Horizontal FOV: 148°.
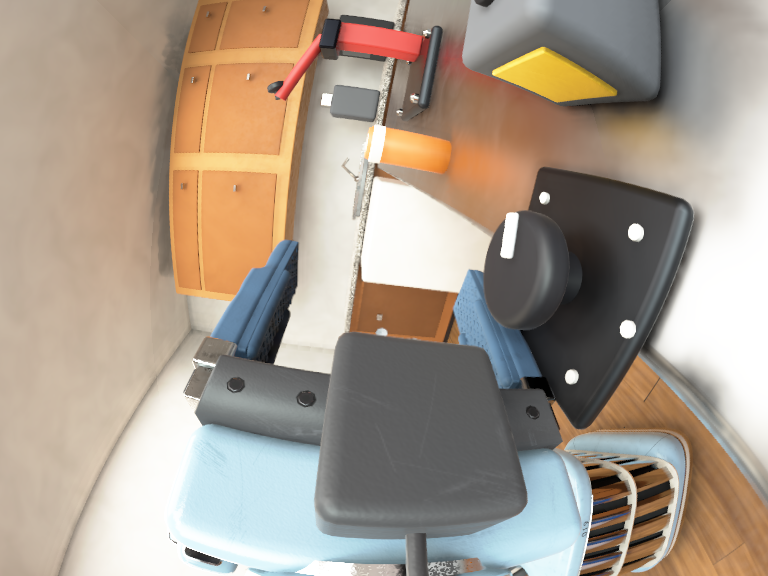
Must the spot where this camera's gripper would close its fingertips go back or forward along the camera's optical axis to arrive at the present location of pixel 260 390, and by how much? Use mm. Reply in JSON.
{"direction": "back", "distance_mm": 94}

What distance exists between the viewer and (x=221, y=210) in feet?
6.667

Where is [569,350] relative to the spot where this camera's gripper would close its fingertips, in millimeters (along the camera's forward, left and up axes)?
(-70, -66, -28)

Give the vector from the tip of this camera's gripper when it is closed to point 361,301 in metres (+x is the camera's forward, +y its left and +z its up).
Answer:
(2.095, 0.169, -0.108)

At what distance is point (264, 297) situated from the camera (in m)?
0.106

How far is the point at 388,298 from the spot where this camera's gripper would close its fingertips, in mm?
2105

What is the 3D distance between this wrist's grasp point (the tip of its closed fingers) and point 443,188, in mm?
161

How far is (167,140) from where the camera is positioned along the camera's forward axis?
191.1cm

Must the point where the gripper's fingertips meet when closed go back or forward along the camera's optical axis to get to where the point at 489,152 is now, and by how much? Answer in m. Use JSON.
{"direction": "forward", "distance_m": 0.023}

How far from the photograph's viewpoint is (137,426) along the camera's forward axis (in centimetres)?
167.9

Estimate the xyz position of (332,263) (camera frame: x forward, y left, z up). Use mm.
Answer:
(2853, 499, 238)

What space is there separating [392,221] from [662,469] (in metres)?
1.604

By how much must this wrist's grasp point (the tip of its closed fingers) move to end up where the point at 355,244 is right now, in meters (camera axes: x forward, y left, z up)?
(1.973, 0.205, 0.309)

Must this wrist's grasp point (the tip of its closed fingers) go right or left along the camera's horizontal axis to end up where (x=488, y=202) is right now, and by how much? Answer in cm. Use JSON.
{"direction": "right", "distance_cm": 7.0}

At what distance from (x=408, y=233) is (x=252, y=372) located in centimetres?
163.5

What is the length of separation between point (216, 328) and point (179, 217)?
101.61 inches

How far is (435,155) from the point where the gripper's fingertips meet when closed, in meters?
0.166

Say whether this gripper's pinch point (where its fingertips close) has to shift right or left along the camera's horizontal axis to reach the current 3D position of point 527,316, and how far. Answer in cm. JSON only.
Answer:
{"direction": "right", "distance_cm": 4.4}

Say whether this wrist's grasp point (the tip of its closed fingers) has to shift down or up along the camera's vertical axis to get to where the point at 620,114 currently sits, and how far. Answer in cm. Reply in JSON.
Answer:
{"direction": "up", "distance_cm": 5.7}

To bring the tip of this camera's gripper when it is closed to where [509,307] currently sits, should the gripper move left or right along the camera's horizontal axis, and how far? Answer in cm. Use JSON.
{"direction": "right", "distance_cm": 4.1}
